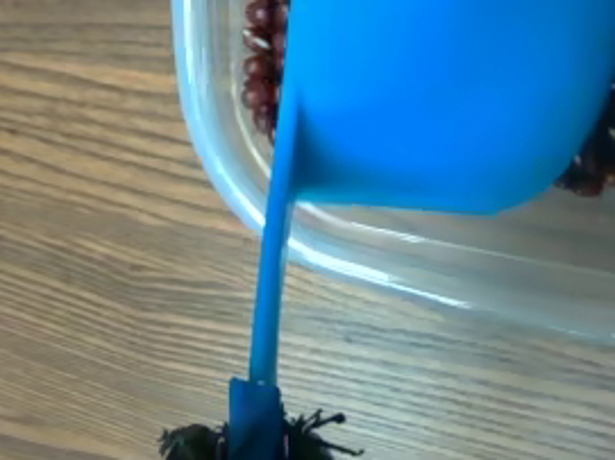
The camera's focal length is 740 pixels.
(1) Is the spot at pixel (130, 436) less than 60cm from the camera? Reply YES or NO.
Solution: YES.
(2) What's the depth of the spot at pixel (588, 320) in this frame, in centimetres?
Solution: 14.4cm.
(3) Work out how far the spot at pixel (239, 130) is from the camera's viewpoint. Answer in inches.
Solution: 6.0in.
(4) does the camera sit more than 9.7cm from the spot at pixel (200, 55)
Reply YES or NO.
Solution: YES.
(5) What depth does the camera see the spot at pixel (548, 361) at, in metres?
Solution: 0.225m.
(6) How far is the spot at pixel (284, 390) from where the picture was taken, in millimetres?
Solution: 268mm.
